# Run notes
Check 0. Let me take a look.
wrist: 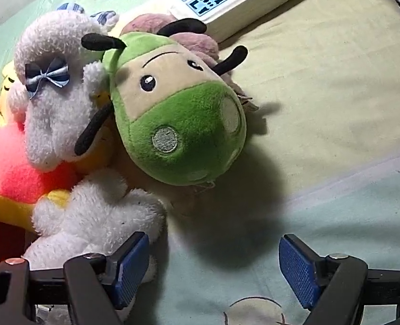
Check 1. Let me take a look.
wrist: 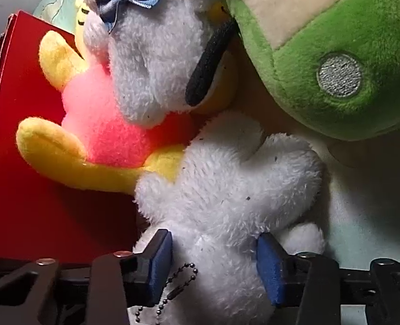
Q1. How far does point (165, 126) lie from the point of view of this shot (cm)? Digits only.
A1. 20.9

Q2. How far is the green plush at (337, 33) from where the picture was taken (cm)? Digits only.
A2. 9.7

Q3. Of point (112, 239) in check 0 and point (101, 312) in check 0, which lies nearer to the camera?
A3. point (101, 312) in check 0

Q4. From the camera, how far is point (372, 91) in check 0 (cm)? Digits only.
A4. 24.6

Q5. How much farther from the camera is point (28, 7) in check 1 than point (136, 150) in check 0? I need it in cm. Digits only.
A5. 45.9

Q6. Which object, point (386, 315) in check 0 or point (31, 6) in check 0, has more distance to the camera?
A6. point (31, 6) in check 0

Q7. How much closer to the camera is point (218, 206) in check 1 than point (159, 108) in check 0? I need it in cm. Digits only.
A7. 3.0

